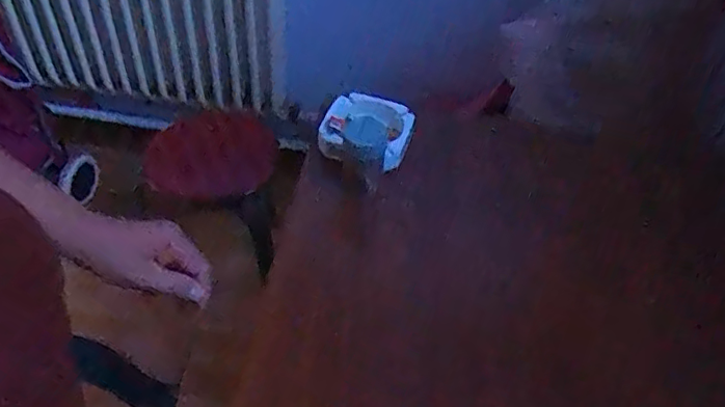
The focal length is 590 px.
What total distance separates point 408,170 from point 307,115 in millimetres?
526

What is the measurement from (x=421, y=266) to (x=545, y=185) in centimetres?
25.2

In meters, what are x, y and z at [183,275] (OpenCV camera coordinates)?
(-0.157, 0.063, 0.521)

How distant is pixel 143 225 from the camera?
51.9 cm

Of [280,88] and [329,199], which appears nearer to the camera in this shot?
[329,199]

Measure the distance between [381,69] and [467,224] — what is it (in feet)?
0.908

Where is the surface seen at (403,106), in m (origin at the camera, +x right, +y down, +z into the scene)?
(0.053, -0.125, 0.763)

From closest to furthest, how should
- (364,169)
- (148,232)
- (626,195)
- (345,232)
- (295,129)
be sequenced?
(148,232) < (626,195) < (364,169) < (345,232) < (295,129)

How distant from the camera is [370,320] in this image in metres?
0.921

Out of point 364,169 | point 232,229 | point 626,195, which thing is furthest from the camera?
point 232,229

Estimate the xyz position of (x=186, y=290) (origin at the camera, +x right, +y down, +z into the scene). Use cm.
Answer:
(-15.5, 7.6, 52.4)

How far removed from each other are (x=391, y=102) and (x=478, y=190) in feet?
0.526

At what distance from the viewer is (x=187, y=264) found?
0.521m

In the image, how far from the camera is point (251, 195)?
4.057ft

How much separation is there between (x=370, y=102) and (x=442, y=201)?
17.4 cm

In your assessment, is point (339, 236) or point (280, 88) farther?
point (280, 88)

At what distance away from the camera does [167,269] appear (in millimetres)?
519

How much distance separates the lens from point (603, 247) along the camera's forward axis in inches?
26.44

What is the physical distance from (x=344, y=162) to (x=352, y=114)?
2.73 inches

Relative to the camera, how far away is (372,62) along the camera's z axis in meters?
0.914

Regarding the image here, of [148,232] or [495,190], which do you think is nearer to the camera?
[148,232]

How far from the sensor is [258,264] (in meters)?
1.185

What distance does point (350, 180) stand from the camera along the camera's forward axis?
2.444 feet
